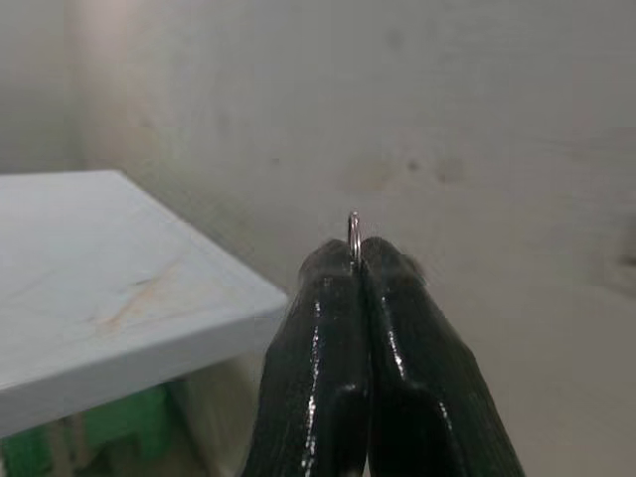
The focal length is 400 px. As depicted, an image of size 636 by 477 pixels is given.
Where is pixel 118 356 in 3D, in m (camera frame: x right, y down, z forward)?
(-0.177, 0.109, 0.353)

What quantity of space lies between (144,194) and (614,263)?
0.787 metres

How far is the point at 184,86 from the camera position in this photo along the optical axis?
814mm

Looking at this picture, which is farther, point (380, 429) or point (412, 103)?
point (412, 103)

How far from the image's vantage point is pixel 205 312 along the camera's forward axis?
41.3 centimetres

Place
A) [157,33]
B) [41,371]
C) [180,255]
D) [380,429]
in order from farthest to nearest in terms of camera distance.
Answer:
[157,33] → [180,255] → [41,371] → [380,429]

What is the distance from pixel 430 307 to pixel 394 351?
0.041ft

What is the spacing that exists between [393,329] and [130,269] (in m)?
0.498

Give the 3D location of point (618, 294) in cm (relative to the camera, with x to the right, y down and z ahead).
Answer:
(20.2, 4.2, 27.0)

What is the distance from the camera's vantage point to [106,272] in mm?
485

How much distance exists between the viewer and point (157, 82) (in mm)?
892

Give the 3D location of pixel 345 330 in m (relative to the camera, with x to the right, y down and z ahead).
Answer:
(0.004, 0.015, 0.063)

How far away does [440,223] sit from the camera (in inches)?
14.63

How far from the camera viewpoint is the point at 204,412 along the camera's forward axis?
1003 mm

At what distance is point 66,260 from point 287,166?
0.311 m

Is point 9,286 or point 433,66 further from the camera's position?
point 9,286

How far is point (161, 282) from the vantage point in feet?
1.531

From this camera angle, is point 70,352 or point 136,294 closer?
point 70,352

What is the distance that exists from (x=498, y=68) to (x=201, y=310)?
1.147ft

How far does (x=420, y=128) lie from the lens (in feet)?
1.218

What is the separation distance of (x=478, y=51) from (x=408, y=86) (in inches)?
2.83

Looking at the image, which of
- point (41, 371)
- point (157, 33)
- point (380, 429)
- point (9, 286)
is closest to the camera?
point (380, 429)

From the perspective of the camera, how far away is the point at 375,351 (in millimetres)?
63
